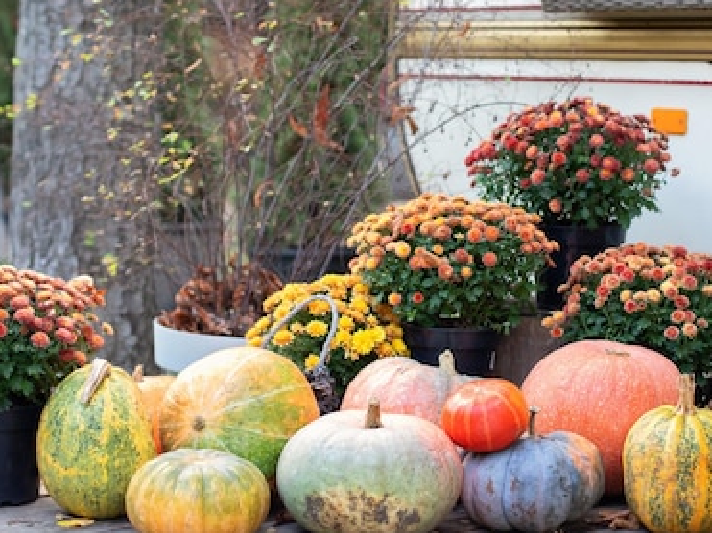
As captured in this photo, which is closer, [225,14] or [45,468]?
[45,468]

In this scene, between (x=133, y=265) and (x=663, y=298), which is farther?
(x=133, y=265)

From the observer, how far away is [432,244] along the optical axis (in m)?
5.22

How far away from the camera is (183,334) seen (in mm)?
5842

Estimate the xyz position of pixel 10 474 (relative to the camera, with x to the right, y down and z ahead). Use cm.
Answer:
(-101, 61, 454)

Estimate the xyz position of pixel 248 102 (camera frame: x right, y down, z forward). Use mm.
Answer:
(-447, -683, 6434)

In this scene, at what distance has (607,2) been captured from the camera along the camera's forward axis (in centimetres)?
572

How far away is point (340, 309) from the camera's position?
5213 millimetres

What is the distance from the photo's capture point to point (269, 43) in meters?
6.49

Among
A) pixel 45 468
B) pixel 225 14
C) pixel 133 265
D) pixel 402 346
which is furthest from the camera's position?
pixel 133 265

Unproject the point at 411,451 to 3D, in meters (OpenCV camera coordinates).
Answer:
(0.15, 0.50, 4.16)

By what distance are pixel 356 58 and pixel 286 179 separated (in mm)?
746

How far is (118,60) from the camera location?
285 inches

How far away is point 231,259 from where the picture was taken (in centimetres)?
623

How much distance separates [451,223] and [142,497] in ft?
5.41

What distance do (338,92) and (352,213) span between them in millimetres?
867

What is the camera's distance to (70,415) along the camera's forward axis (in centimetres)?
438

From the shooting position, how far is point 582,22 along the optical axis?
600 centimetres

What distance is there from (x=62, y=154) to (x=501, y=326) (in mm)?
2842

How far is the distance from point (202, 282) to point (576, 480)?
2322mm

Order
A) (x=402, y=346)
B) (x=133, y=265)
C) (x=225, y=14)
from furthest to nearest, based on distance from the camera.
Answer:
(x=133, y=265), (x=225, y=14), (x=402, y=346)

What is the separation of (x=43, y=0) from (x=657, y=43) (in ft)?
10.2
